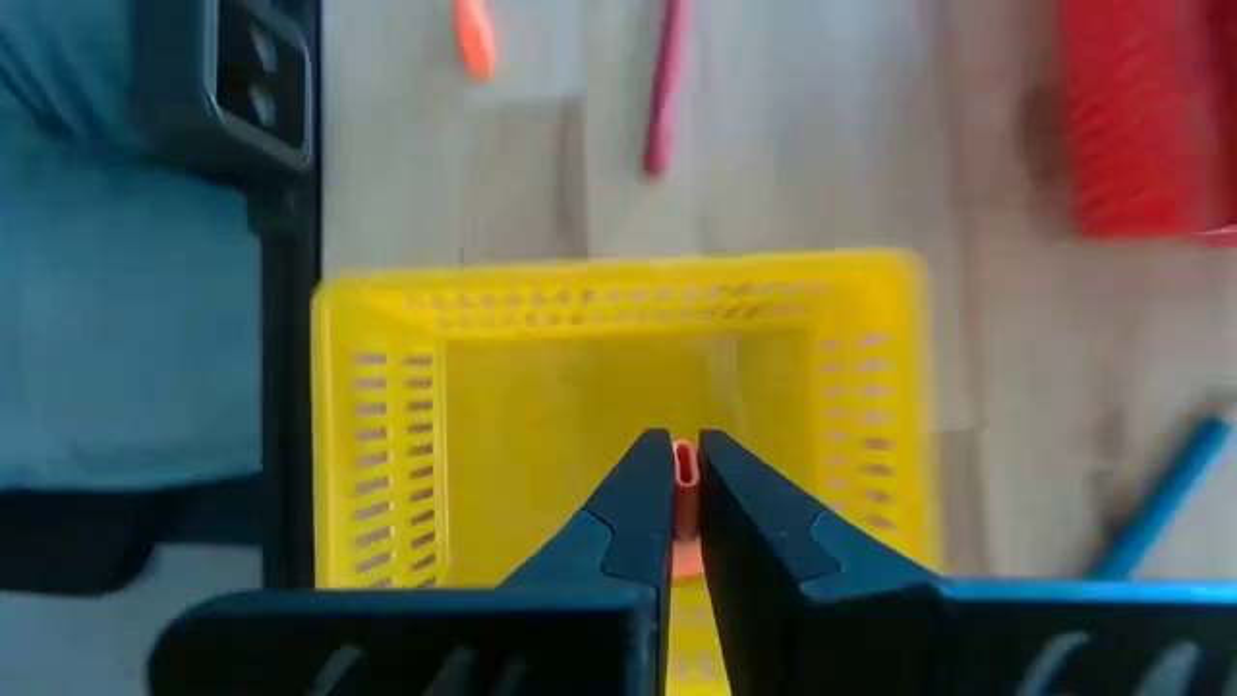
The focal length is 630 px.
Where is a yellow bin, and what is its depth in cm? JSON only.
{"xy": [387, 464], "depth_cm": 18.0}
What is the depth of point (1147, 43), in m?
0.162
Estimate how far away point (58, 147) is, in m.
0.225
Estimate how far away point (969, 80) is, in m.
0.211
